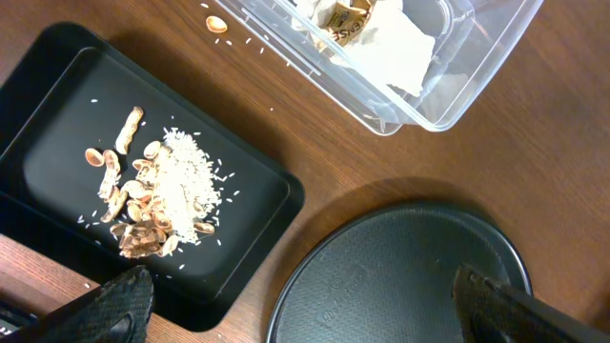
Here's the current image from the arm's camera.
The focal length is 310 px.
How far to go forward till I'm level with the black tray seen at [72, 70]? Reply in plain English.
Estimated 9.3 inches.
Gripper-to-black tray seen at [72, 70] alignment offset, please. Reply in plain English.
Shift it 8.8 inches to the left and 1.2 inches up.
